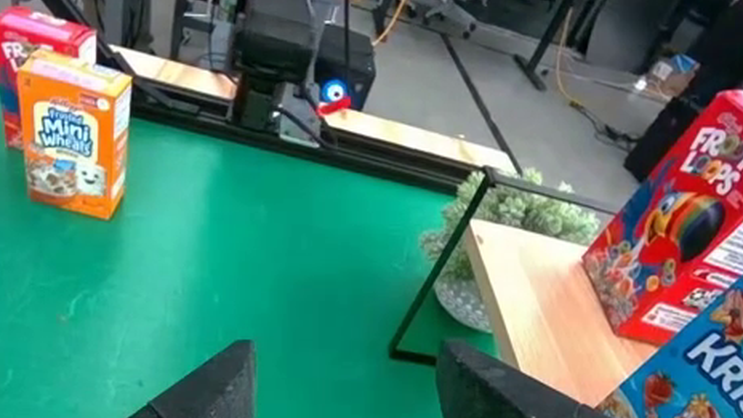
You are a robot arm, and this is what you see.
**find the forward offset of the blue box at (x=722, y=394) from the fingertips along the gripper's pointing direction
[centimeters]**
Approx. 4.1 cm.

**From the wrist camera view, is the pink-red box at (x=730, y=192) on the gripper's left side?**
no

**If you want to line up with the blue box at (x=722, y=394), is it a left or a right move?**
Right.

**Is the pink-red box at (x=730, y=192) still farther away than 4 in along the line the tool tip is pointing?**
yes

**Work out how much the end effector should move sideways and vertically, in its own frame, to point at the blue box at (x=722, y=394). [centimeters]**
11.5 cm to the right / 3.3 cm down.

